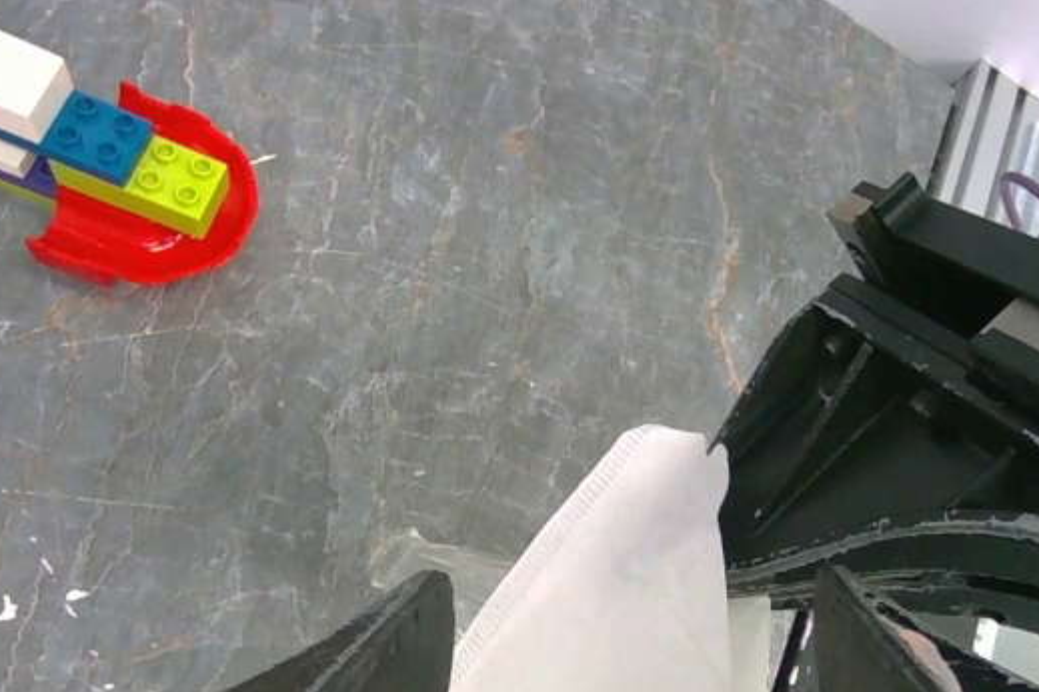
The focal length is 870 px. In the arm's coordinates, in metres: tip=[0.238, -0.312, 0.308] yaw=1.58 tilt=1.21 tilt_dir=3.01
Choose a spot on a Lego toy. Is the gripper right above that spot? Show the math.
Lego toy: at (141, 173)
Spot straight below the gripper: (559, 621)
Gap right in the image: about -0.146 m
Gap up in the image: about 0.214 m
Image right, in the arm's axes = (cos(yaw), sin(yaw)) = (cos(1.58), sin(1.58)) = (-0.009, 1.000)
Image up, in the arm's axes = (-sin(yaw), cos(yaw)) = (-1.000, -0.009)
Move = gap right * image right + gap up * image up = -0.146 * (-0.009, 1.000) + 0.214 * (-1.000, -0.009) = (-0.213, -0.148) m
New position = tip + move = (0.238, -0.312) + (-0.213, -0.148) = (0.025, -0.460) m
Length of the move = sqrt((-0.213)^2 + (-0.148)^2) = 0.259 m
Lined up (within 0.02 m)? 0.259 >= 0.02, so no
